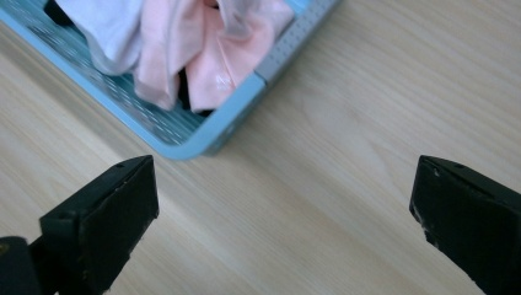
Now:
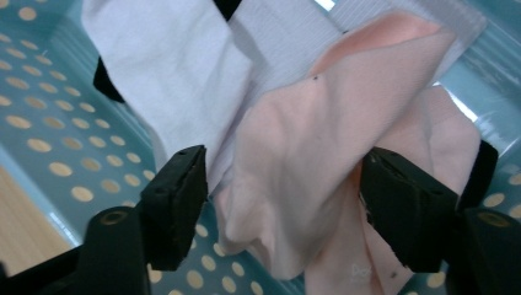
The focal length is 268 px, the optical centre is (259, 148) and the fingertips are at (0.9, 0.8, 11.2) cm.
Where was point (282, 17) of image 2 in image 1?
out of view
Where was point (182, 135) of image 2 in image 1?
[108, 30]
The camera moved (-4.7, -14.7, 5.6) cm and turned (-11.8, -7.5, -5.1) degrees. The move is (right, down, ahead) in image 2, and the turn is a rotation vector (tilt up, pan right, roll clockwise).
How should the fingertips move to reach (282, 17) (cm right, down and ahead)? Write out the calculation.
Match in image 1: out of view, so can't triangulate
Depth by eye ≈ 14.4 cm
Right of the camera = (x − centre x) × depth ÷ focal length = (282 − 259) × 14.4 ÷ 268 = 1.2 cm
Down from the camera = (y − centre y) × depth ÷ focal length = (17 − 148) × 14.4 ÷ 268 = -7.0 cm
From the fingertips = (right, down, depth) − fingertips = (1.2, -7.0, 14.4) − (0.9, 0.8, 11.2) = (0.3, -7.8, 3.2) cm
Between the fingers? no
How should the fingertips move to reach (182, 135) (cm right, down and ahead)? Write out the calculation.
Match in image 1: (108, 30)
Lens distortion: small
With the camera's turn undone = (108, 30) rotated by (11.8, 7.5, 5.1) degrees = (150, -46)
Disparity in y = -46 − 135 = -181 px
Pixels from centre = -46 − 148 = -194 px
Depth = (focal length × move down − pixels from centre × move ahead) ÷ disparity = (268 × (-14.7) − (-194) × 5.6) ÷ (-181) = (-3939.6 − (-1086.4)) ÷ (-181) = -2853.2 ÷ (-181) = 15.8 cm
Right of the camera = (x − centre x) × depth ÷ focal length = (182 − 259) × 15.8 ÷ 268 = -4.5 cm
Down from the camera = (y − centre y) × depth ÷ focal length = (135 − 148) × 15.8 ÷ 268 = -0.8 cm
From the fingertips = (right, down, depth) − fingertips = (-4.5, -0.8, 15.8) − (0.9, 0.8, 11.2) = (-5.4, -1.6, 4.6) cm
Between the fingers? no
